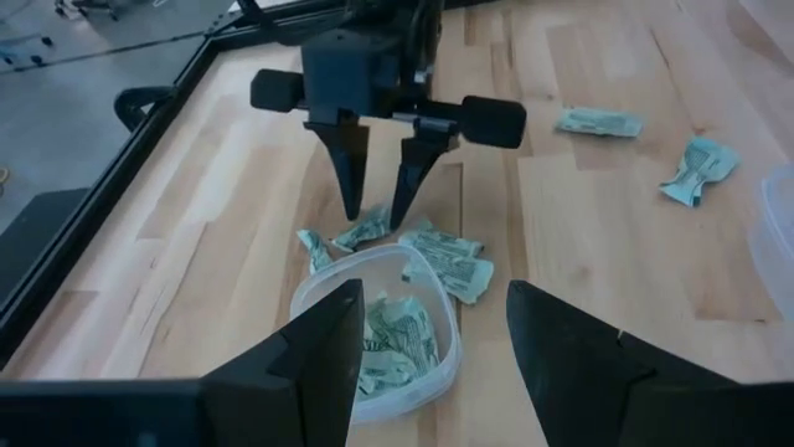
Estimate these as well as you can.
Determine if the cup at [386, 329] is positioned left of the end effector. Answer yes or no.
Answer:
Yes.
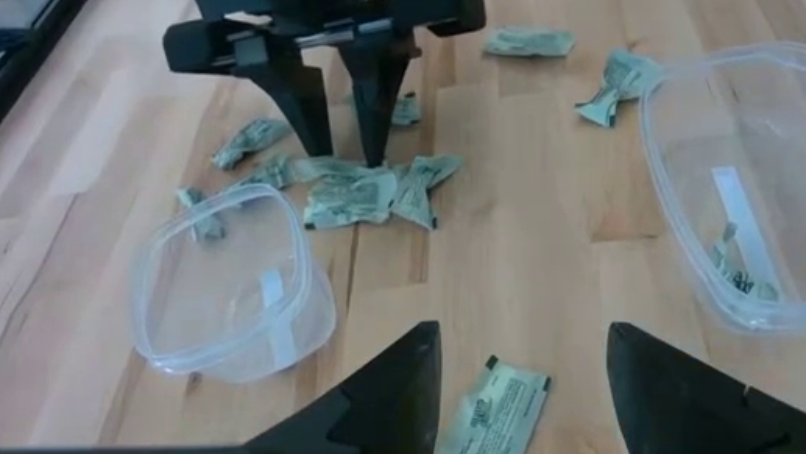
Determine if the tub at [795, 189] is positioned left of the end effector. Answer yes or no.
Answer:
No.
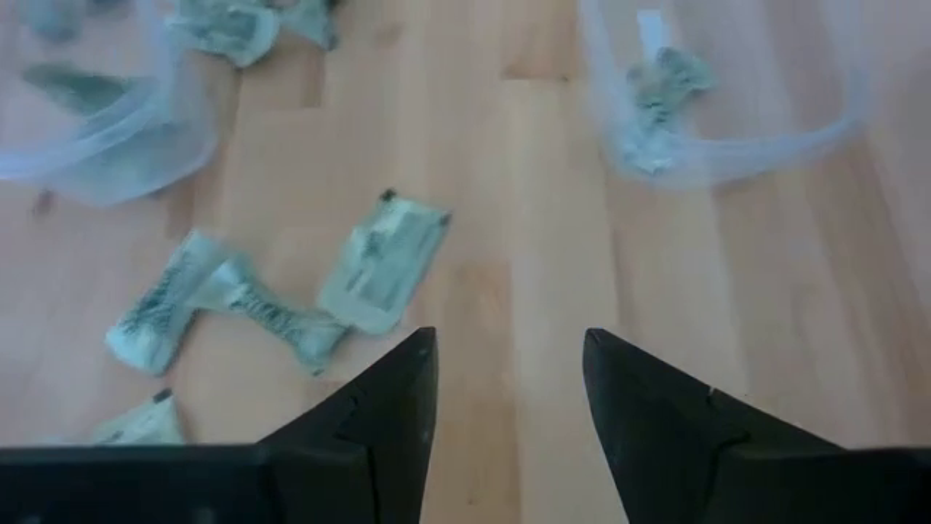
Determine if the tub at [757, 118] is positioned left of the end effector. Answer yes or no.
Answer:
No.
